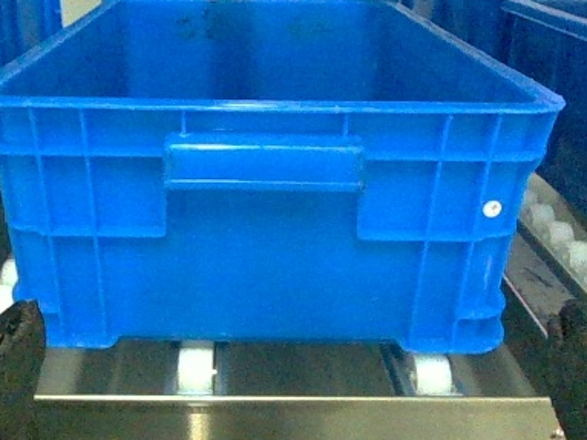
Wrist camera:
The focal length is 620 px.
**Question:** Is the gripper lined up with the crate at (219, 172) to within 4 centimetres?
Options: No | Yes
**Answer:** No

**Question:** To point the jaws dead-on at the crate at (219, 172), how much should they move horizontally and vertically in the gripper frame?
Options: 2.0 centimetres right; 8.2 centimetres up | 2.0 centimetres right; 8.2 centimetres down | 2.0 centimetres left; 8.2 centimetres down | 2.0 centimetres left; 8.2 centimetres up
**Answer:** 2.0 centimetres left; 8.2 centimetres down

